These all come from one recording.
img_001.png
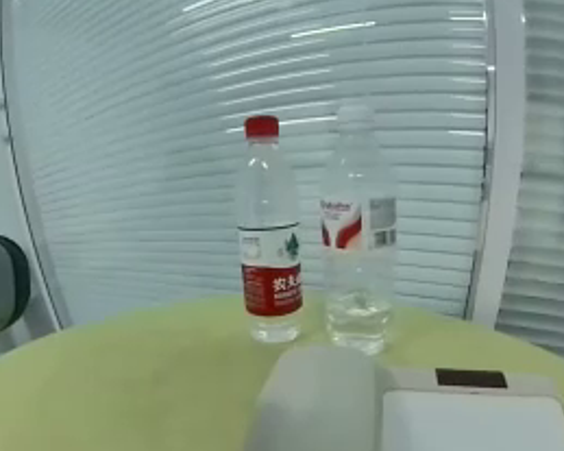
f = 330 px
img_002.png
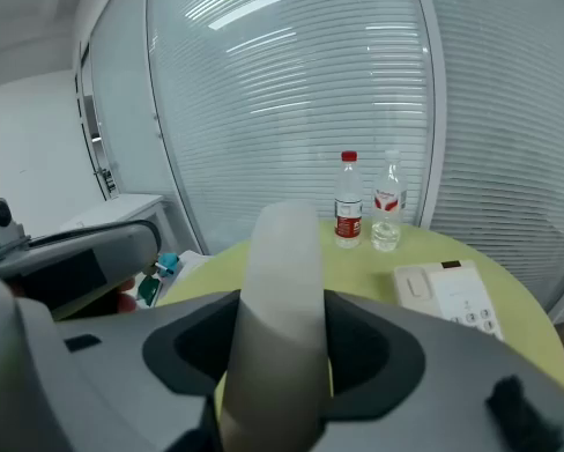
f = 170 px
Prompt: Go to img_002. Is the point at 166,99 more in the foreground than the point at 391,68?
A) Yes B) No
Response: B)

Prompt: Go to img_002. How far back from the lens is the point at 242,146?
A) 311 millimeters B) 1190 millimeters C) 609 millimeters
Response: C)

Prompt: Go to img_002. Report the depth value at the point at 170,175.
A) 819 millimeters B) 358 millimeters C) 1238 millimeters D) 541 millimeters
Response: A)

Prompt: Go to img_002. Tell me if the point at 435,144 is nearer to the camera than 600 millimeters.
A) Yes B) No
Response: A)

